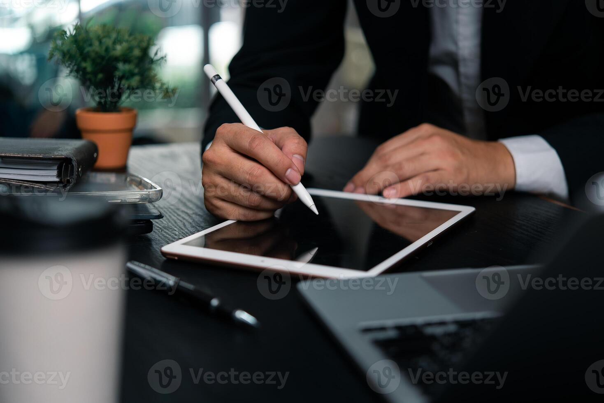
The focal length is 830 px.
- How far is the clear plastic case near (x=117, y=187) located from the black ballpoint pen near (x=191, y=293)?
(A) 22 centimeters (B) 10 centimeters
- (A)
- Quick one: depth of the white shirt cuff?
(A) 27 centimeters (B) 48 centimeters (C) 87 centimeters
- (C)
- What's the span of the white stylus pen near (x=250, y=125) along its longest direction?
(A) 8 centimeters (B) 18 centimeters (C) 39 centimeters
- (B)
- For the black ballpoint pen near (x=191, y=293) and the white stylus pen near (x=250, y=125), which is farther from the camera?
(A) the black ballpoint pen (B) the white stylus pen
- (B)
